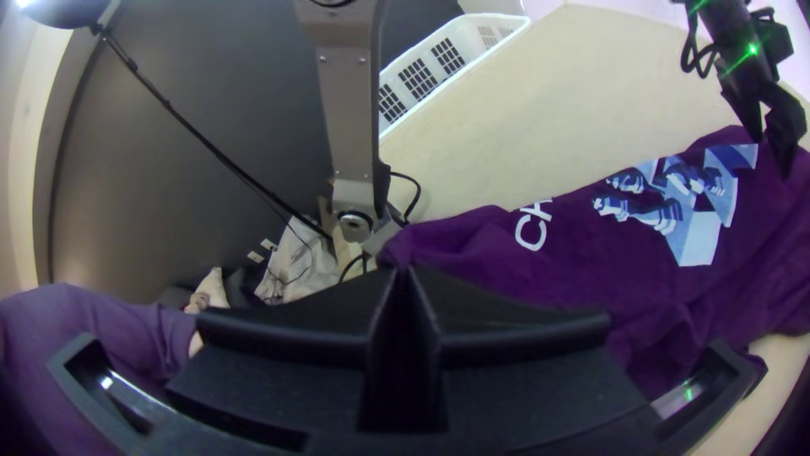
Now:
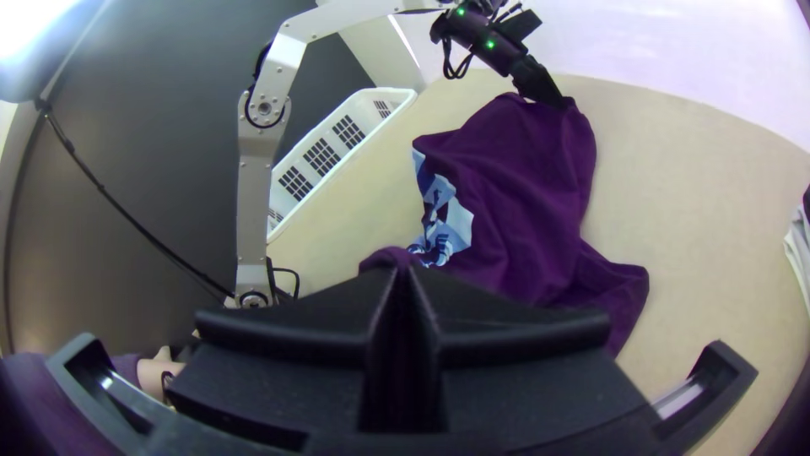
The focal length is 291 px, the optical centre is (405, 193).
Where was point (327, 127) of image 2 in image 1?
[426, 47]
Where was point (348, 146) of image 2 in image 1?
[447, 70]
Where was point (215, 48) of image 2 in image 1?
out of view
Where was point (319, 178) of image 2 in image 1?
[413, 100]
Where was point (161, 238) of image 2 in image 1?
[229, 158]
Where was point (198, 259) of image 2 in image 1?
[267, 180]
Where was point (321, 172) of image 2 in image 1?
[415, 93]
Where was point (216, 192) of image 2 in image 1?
[293, 111]
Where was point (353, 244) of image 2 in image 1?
[479, 158]
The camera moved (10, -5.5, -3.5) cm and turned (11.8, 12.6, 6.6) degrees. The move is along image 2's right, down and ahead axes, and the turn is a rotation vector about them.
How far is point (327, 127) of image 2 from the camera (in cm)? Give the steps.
In image 1: (426, 47)
Lens distortion: too large to triangulate
Depth: about 100.8 cm
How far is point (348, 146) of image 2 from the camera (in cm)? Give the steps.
In image 1: (447, 70)
Lens distortion: too large to triangulate
Depth: about 106.3 cm
